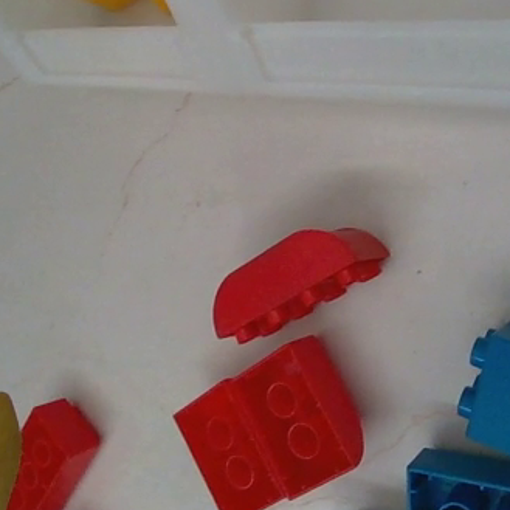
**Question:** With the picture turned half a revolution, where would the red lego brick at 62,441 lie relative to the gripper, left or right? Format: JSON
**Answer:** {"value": "right"}

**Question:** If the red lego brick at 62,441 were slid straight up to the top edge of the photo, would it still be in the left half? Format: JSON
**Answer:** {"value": "yes"}

